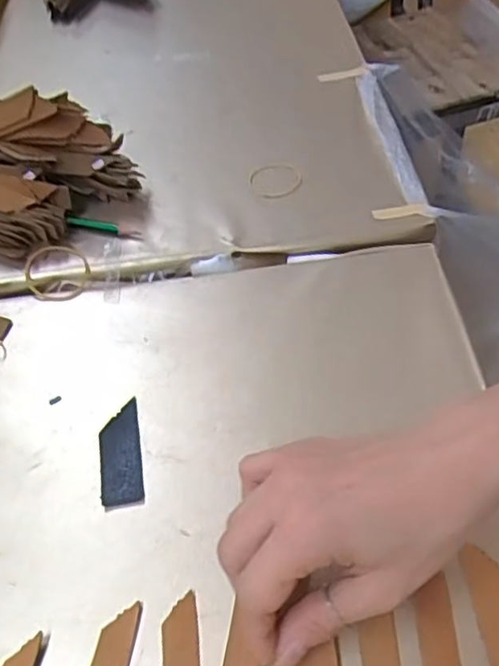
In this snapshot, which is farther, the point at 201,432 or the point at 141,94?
the point at 141,94

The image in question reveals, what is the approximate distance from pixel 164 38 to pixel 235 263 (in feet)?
1.079

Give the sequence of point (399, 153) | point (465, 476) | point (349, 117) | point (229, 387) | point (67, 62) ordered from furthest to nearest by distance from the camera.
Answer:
point (67, 62) > point (349, 117) > point (399, 153) > point (229, 387) > point (465, 476)

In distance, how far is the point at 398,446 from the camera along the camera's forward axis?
269 mm

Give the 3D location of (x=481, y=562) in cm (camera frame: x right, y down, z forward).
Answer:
(11.1, 11.0, 30.2)

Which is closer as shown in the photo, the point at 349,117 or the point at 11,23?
the point at 349,117

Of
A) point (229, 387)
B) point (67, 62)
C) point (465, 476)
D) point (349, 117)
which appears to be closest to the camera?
point (465, 476)

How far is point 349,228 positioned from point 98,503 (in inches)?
9.93

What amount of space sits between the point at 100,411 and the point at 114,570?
0.317 feet

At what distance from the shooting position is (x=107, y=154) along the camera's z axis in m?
0.480

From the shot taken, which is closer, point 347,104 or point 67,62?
point 347,104

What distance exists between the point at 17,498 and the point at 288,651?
16.9cm

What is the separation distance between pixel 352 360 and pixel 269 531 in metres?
0.161

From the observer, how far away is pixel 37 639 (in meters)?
0.292

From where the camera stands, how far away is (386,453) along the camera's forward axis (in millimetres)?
266

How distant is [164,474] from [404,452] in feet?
0.461

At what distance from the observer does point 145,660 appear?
0.284m

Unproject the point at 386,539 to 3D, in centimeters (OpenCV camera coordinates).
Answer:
(5.2, 7.9, 24.1)

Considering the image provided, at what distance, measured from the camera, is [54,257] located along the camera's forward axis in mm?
454

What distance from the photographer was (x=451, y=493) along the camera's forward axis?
0.251m

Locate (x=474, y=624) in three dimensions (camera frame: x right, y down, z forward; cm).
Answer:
(10.2, 13.2, 28.5)

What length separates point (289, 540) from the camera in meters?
0.240

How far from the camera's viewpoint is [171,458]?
35.3 centimetres
